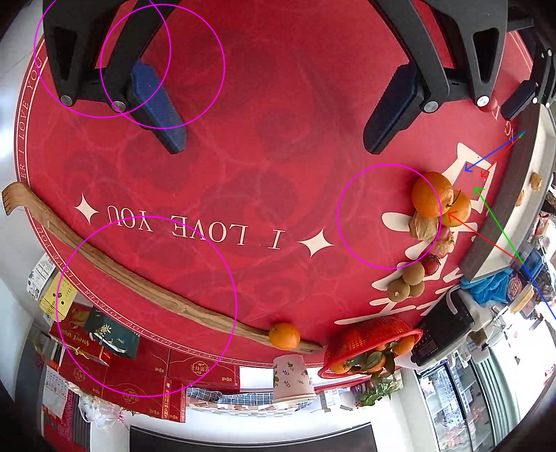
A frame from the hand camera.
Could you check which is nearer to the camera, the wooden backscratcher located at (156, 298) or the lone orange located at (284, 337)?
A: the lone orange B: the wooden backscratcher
B: the wooden backscratcher

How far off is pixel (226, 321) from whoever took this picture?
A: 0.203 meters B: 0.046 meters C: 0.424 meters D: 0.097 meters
A: 0.203 meters

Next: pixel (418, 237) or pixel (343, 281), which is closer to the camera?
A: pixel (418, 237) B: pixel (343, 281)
A: pixel (418, 237)

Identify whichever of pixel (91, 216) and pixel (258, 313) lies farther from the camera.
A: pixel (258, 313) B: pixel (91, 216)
A: pixel (258, 313)

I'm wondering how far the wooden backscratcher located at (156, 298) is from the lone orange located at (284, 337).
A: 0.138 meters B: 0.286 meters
A: 0.138 meters

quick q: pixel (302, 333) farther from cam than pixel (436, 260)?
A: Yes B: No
A: Yes

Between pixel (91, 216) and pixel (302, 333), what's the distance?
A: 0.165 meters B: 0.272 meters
B: 0.272 meters

